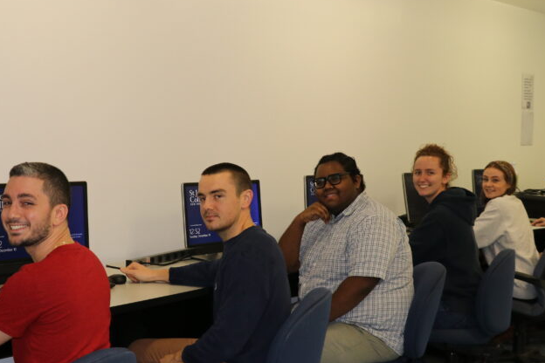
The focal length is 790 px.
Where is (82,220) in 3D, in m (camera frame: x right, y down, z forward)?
(-0.84, 0.17, 3.51)

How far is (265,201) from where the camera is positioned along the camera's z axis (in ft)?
16.1

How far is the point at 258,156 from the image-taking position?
4.81 meters

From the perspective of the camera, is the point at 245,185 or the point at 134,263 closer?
the point at 245,185

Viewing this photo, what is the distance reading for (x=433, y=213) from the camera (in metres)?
3.75

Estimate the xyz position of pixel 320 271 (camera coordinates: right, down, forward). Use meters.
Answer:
(0.21, 0.38, 3.36)

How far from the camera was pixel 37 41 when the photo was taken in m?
3.62

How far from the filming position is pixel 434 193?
4.07 m

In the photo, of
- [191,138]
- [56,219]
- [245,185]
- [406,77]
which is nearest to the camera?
[56,219]

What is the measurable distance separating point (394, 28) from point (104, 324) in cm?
414

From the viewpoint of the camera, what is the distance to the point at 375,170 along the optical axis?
578 centimetres

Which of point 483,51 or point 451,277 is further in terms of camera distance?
point 483,51

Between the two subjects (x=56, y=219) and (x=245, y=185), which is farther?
(x=245, y=185)

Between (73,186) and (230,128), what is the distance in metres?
1.33

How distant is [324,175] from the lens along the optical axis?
133 inches

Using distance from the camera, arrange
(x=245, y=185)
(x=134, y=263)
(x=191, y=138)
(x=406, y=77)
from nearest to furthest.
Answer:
(x=245, y=185) → (x=134, y=263) → (x=191, y=138) → (x=406, y=77)

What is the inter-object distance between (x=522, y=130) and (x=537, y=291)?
3.45 meters

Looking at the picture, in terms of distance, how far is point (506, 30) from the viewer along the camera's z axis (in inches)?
282

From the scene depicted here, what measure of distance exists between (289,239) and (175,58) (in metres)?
1.21

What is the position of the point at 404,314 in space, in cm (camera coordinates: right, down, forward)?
(54, 54, 322)

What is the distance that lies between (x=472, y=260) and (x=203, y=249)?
1369mm

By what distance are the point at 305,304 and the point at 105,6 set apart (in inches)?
81.8

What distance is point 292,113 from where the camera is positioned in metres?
5.03
